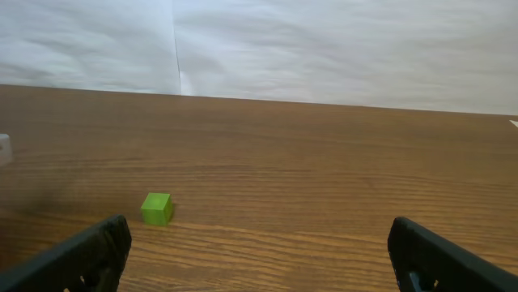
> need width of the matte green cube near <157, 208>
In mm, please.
36
